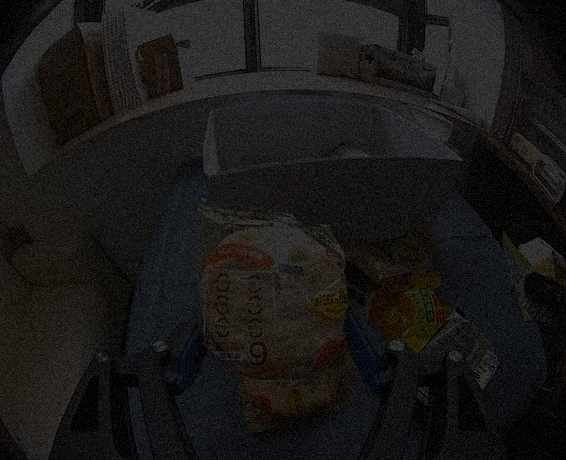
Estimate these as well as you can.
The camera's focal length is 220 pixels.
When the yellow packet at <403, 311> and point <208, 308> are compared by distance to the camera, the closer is point <208, 308>.
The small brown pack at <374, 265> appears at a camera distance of 171 millimetres.
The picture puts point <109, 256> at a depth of 585 millimetres.
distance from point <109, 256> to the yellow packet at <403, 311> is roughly 816 millimetres
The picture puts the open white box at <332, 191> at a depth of 173 millimetres.
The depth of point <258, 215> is 111 millimetres.
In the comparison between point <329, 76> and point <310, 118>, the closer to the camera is point <310, 118>.
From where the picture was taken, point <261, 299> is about 90 millimetres away.
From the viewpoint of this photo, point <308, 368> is 85 millimetres away.
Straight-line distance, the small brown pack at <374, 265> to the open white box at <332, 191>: 72 millimetres.
